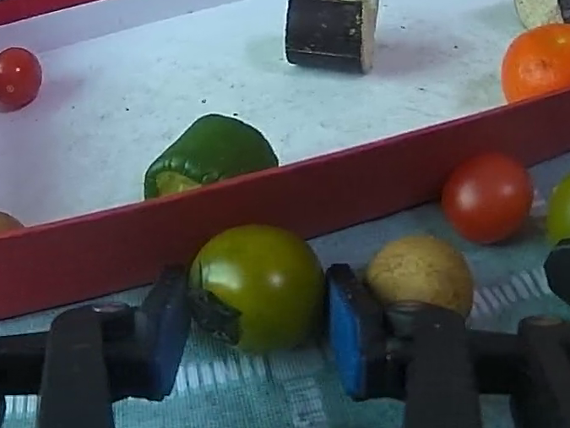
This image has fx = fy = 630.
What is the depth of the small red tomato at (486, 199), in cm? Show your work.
Physical span ≈ 2.8 cm
Edge pixels: (467, 239), (508, 156)
Span in the image = √((508 − 467)² + (239 − 156)²) = 93 px
Distance = focal length × physical span / span in the image = 630 × 2.8 / 93 = 19.0 cm
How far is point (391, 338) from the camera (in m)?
0.10
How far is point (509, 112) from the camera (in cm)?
18.4
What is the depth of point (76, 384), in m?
0.08
